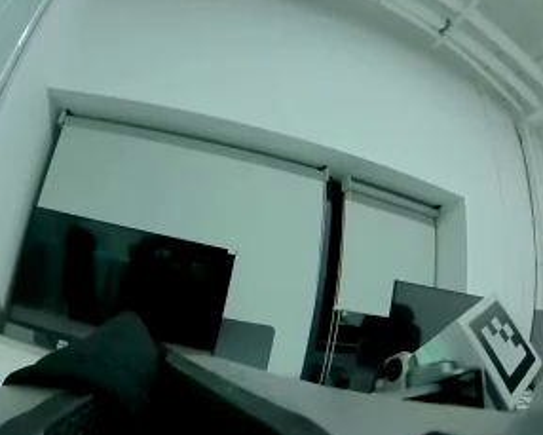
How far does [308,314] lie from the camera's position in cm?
136.9

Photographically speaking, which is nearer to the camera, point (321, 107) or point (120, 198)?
point (120, 198)

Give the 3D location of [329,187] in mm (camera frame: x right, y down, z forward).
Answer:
(325, -167, 1699)

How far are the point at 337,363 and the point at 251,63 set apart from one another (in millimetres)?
1559

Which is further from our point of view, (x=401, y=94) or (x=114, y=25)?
(x=401, y=94)

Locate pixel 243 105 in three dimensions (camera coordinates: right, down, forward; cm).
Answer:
(-10.5, -51.5, 130.1)

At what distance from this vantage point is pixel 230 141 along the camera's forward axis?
138.4 cm

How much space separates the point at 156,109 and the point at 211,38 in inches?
20.95

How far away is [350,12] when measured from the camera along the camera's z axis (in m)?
1.901

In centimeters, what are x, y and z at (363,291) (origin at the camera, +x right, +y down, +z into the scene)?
(50.0, 38.5, 160.2)

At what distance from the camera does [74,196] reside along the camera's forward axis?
1029mm

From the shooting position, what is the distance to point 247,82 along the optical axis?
1350 mm

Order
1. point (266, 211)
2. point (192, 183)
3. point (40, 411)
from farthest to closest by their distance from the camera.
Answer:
point (266, 211), point (192, 183), point (40, 411)

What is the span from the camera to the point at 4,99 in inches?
24.71

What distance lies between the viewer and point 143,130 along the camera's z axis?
123.4cm

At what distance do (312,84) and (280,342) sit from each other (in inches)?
50.25

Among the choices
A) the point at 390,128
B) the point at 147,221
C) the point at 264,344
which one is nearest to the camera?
the point at 264,344

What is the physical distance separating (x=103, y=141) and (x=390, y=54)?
6.307ft

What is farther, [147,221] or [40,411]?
[147,221]

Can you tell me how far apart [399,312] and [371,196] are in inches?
32.58

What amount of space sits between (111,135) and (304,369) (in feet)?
4.826

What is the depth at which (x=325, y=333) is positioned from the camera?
147.0cm

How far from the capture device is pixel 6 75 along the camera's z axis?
62.7cm
